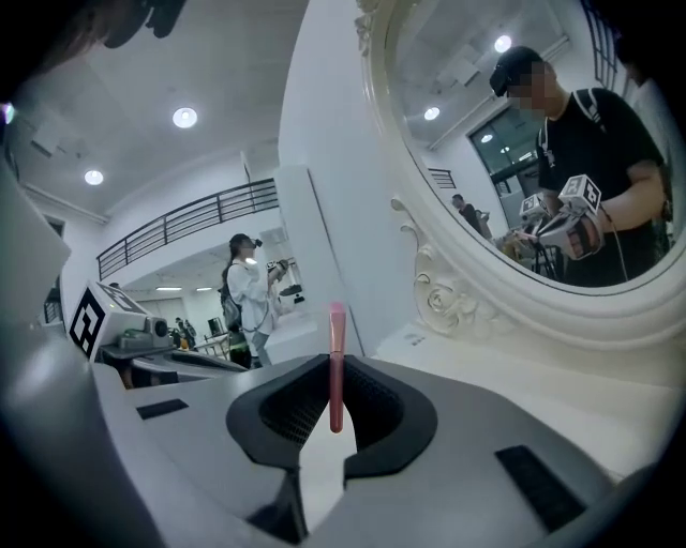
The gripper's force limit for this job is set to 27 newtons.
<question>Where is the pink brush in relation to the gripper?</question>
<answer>The pink brush is at the tip of the gripper, in front of its black textured pad.</answer>
<question>how far the makeup stick at (336, 365) from the point at (399, 230)
[centimeters]</question>
<answer>About 34.7 cm apart.</answer>
<question>What is the distance between the camera and the makeup stick at (336, 365)? [centimeters]</question>
<answer>That's 10.2 cm.</answer>
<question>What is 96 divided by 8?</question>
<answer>96 divided by 8 is 12.</answer>
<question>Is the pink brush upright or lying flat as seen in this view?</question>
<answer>It appears upright in this view.</answer>
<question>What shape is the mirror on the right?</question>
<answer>The mirror looks round or oval.</answer>
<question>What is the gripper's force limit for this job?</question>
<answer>The gripper's force limit is 27 newtons.</answer>
